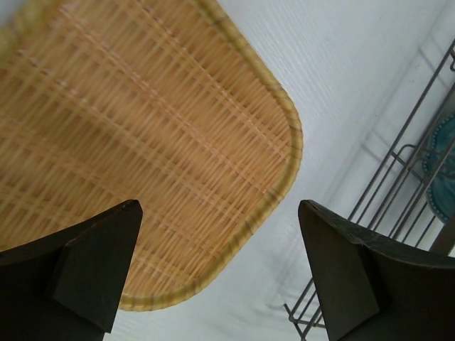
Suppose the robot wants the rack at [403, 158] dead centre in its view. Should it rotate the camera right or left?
right
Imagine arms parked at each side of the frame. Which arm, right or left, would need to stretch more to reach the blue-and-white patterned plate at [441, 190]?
left
